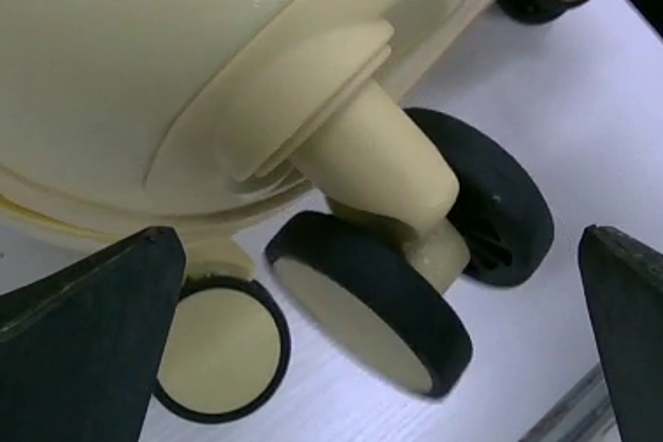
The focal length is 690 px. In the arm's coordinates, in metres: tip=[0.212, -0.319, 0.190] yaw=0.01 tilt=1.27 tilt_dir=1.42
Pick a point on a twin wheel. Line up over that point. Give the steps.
Twin wheel: pixel (365, 297)
Where the gripper would land: (376, 239)
Gap right in the image: about -0.003 m
Gap up in the image: about -0.013 m
Image right, in the arm's axes = (cos(yaw), sin(yaw)) = (cos(0.01), sin(0.01)) = (1.000, 0.010)
Image up, in the arm's axes = (-sin(yaw), cos(yaw)) = (-0.010, 1.000)
Move = gap right * image right + gap up * image up = -0.003 * (1.000, 0.010) + (-0.013) * (-0.010, 1.000) = (-0.003, -0.013) m
Target = tip + move = (0.212, -0.319) + (-0.003, -0.013) = (0.209, -0.332) m
Length of the move = sqrt((-0.003)^2 + (-0.013)^2) = 0.013 m
Lined up before moving (within 0.02 m)? 0.013 < 0.02, so yes
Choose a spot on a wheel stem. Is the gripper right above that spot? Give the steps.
Wheel stem: pixel (374, 155)
Where the gripper would land: (376, 239)
Gap right in the image: about -0.006 m
Gap up in the image: about 0.015 m
Image right, in the arm's axes = (cos(yaw), sin(yaw)) = (cos(0.01), sin(0.01)) = (1.000, 0.010)
Image up, in the arm's axes = (-sin(yaw), cos(yaw)) = (-0.010, 1.000)
Move = gap right * image right + gap up * image up = -0.006 * (1.000, 0.010) + 0.015 * (-0.010, 1.000) = (-0.006, 0.015) m
Target = tip + move = (0.212, -0.319) + (-0.006, 0.015) = (0.206, -0.304) m
Length of the move = sqrt((-0.006)^2 + 0.015^2) = 0.016 m
Lined up (within 0.02 m)? 0.016 < 0.02, so yes
